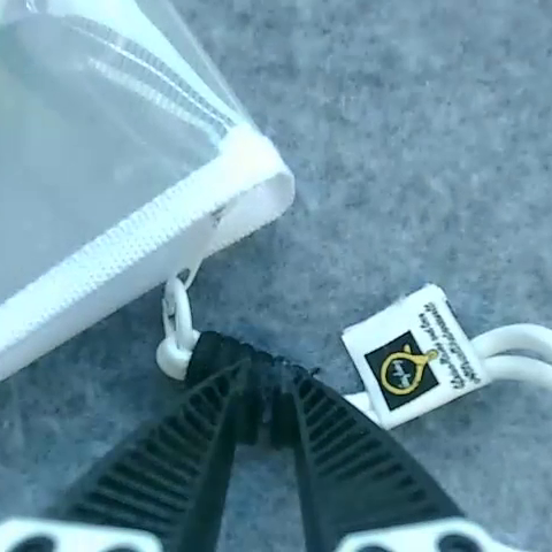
Q: i wonder if the printed label seen at column 416, row 362 is wider than 0.05m
(Y/N)
A: N
Q: Estimate the camera's range to the printed label seen at column 416, row 362.
A: 0.130m
